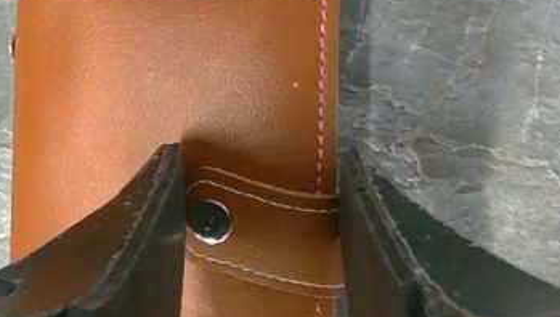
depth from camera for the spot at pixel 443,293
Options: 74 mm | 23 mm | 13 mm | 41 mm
74 mm
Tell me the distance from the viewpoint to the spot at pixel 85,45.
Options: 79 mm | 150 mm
150 mm
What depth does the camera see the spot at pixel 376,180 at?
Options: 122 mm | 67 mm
122 mm
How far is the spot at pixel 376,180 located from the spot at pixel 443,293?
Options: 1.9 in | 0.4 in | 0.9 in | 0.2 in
1.9 in
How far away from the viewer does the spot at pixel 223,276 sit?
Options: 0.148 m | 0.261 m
0.148 m
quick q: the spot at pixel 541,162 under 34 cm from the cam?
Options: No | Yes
Yes
